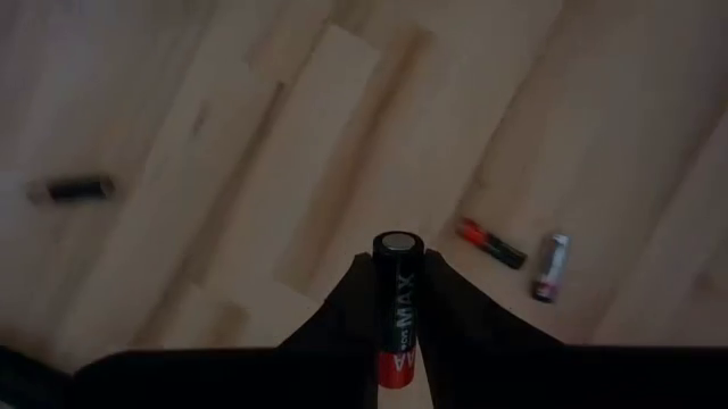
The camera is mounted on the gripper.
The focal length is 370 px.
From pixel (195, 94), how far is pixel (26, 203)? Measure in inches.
Straight line: 5.4 inches.

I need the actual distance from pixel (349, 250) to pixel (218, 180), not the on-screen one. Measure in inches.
approx 4.0 inches

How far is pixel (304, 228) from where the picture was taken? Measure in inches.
Around 9.9 inches.

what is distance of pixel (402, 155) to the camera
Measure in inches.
Close to 9.8 inches.

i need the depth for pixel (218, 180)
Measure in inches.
9.7 inches or so.

